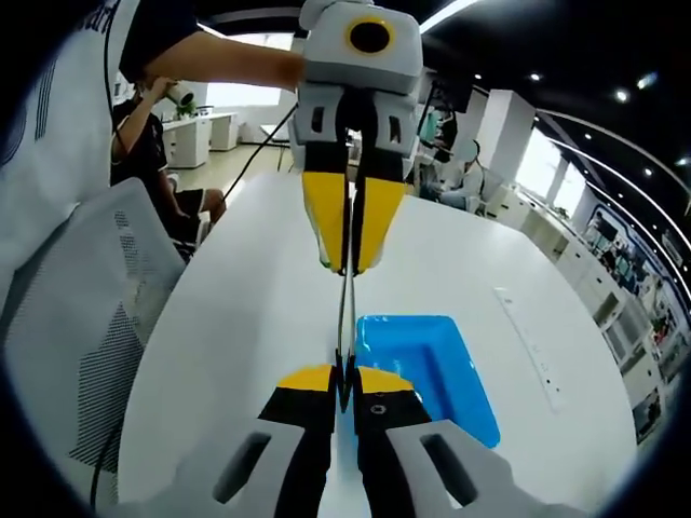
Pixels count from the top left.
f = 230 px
<question>is the spot at pixel <288, 332> more distant from the lens than the spot at pixel <347, 232>
(yes/no)</question>
<answer>Yes.</answer>
<question>is the spot at pixel <429, 152> more distant from the lens than the spot at pixel <301, 358>
(yes/no)</question>
<answer>Yes.</answer>
<question>is the spot at pixel <370, 199> more distant from the lens than the spot at pixel <221, 168>
(yes/no)</question>
<answer>No.</answer>
<question>How far does the camera sit from the spot at pixel <490, 256>? In inches, please. Answer in a sentence.</question>
<answer>The camera's distance to the spot at pixel <490, 256> comes out to 21.3 inches.</answer>
<question>Next, the distance between the spot at pixel <429, 152> and the spot at pixel <370, 199>. In inches, please. Answer in a sentence.</question>
<answer>Measured point to point, the spot at pixel <429, 152> and the spot at pixel <370, 199> are 93.3 inches apart.</answer>
<question>If you stretched a string from the spot at pixel <221, 168> straight to the spot at pixel <301, 358>, how long would it be? In inches, please. Answer in a sentence.</question>
<answer>A straight line from the spot at pixel <221, 168> to the spot at pixel <301, 358> would be 128.7 inches long.</answer>
<question>Compute the norm of the vector from the spot at pixel <288, 332> to the spot at pixel <490, 256>. In inches, please. Answer in a sentence.</question>
<answer>The segment joining the spot at pixel <288, 332> and the spot at pixel <490, 256> has a length of 21.9 inches.</answer>
